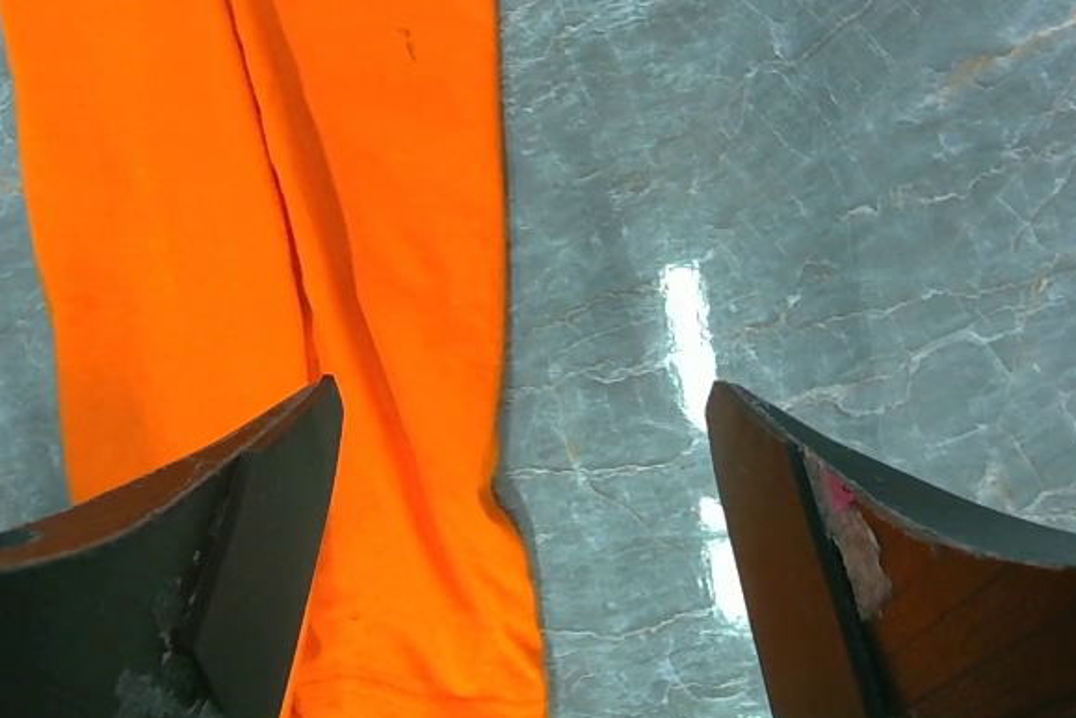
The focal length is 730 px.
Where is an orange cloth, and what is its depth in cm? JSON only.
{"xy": [251, 41], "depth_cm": 28.1}
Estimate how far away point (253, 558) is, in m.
0.103
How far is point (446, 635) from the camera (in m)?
0.303
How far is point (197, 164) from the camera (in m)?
0.287
